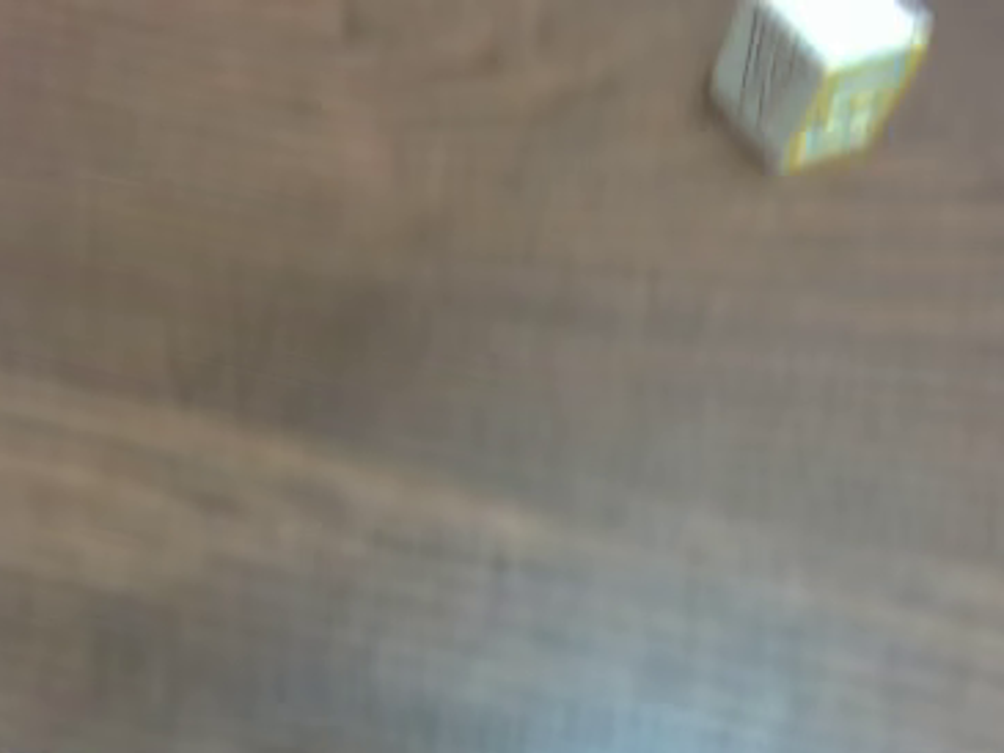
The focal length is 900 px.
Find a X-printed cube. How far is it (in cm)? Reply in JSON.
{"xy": [818, 59], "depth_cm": 18.9}
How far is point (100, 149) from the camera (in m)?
0.191
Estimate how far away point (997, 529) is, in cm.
17.2
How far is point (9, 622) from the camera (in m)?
0.142
